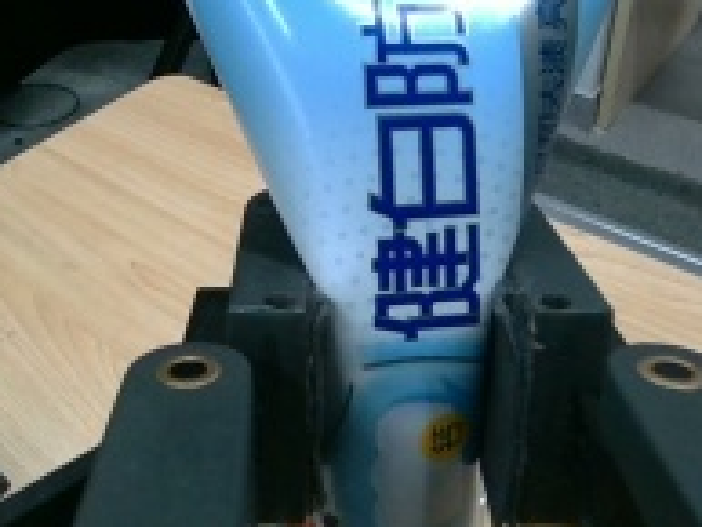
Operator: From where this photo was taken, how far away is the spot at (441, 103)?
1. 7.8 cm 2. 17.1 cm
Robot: 1
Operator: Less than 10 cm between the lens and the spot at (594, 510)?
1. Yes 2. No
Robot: 1
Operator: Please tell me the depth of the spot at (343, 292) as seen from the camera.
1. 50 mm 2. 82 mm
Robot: 2
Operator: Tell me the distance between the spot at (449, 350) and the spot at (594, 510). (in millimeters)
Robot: 20 mm.
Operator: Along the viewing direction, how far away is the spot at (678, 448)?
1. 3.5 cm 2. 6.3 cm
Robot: 2
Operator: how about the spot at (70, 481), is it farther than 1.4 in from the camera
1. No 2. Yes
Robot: 2
